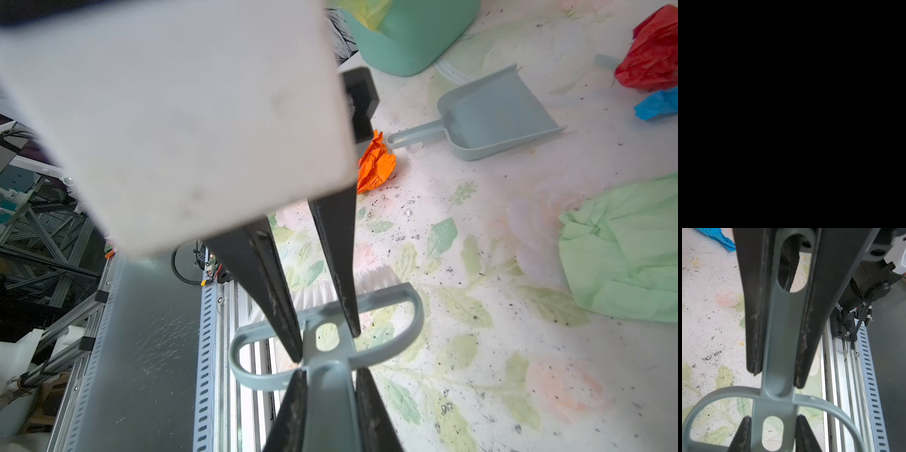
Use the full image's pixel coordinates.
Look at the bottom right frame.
line length the grey hand brush at column 777, row 348 to the point at column 808, row 361 - 1.7 cm.
the grey hand brush at column 777, row 348 camera depth - 8.2 cm.
closest to lens, the point at column 748, row 279 or the point at column 883, row 386 - The point at column 748, row 279.
range delta the point at column 901, row 437 minus the point at column 808, row 361 - 31.7 cm.
the point at column 737, row 390 observed depth - 9.0 cm.
far object the point at column 893, row 422 vs the point at column 789, row 442 - The point at column 893, row 422.
